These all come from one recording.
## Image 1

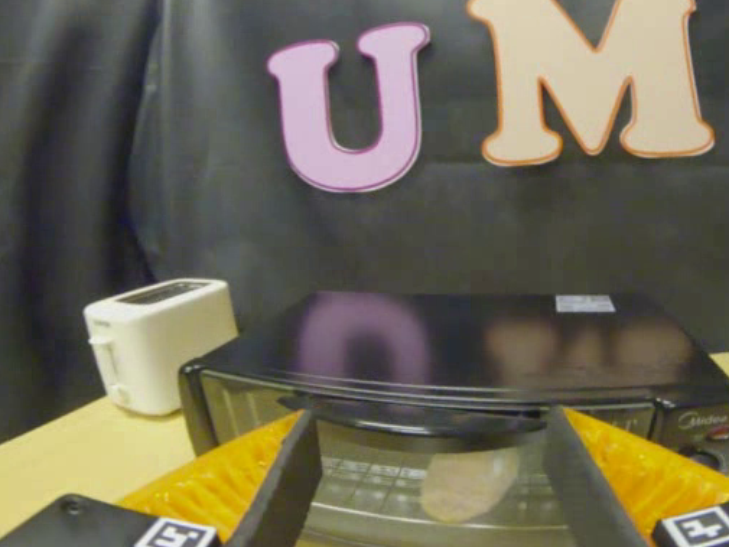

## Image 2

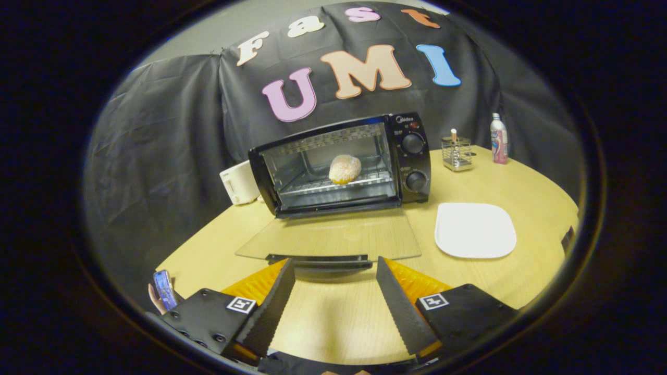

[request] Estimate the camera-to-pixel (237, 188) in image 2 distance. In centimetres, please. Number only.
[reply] 57.2
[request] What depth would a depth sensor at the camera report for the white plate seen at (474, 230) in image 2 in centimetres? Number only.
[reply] 20.0
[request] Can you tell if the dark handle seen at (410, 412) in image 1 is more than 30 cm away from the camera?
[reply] no
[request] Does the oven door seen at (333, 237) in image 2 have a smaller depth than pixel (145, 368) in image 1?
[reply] yes
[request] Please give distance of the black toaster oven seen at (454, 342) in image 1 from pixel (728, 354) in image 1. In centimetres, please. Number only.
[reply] 54.9
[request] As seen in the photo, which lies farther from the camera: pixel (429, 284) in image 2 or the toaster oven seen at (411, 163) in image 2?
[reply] toaster oven seen at (411, 163) in image 2
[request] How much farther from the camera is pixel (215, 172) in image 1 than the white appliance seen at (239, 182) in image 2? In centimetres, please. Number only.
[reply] 30.9
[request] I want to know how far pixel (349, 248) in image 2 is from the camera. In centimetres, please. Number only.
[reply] 25.5
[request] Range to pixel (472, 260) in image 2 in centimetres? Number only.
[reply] 16.0
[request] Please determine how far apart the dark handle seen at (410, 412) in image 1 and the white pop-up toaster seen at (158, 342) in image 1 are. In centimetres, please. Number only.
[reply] 43.8
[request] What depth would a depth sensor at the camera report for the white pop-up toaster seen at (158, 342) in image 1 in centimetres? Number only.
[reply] 56.2
